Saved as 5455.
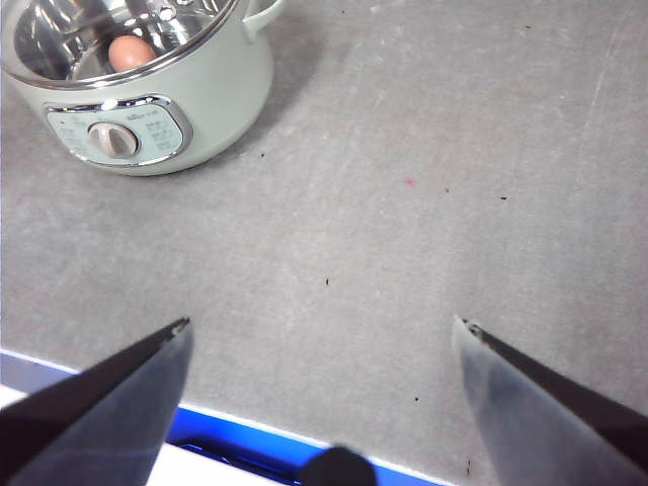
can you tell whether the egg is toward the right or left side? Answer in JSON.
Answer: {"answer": "left"}
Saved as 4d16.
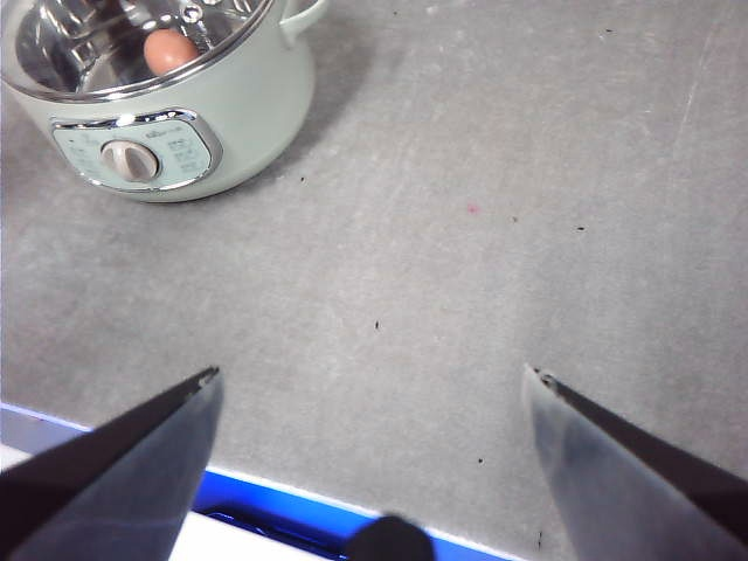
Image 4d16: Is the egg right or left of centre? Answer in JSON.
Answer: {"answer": "left"}
